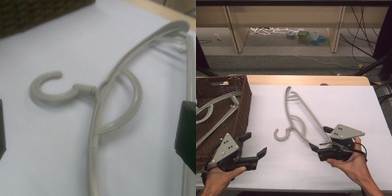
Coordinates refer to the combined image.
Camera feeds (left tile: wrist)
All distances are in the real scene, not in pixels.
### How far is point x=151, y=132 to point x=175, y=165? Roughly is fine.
around 0.04 m

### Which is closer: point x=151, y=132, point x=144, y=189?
point x=144, y=189

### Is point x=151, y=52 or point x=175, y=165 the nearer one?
point x=175, y=165

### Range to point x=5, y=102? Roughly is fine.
around 0.26 m

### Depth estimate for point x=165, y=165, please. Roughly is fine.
around 0.23 m

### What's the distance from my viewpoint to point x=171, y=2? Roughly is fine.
around 1.78 m

